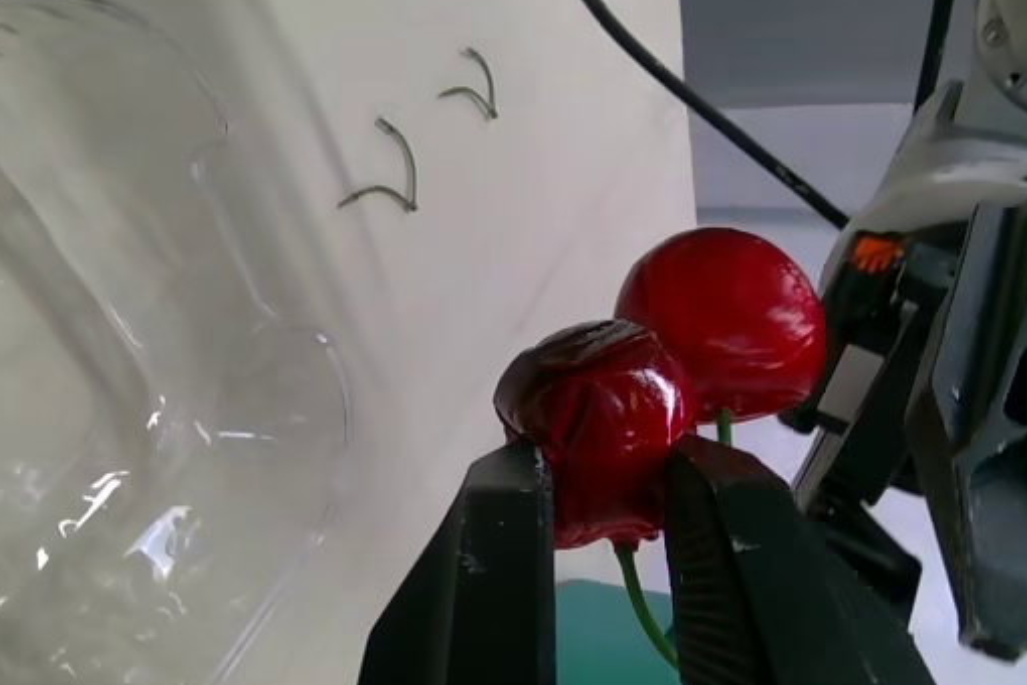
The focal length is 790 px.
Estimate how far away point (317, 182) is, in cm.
30.3
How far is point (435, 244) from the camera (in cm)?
38.2
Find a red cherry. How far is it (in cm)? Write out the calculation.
Location: (721, 293)
Endpoints: (667, 240), (797, 404)
Span in the image = √((797 - 667)² + (404 - 240)²) = 209 px
True span ≈ 3.0 cm
Distance = focal length · true span / span in the image = 790 · 3.0 / 209 = 11.3 cm
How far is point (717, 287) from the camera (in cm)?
10.9
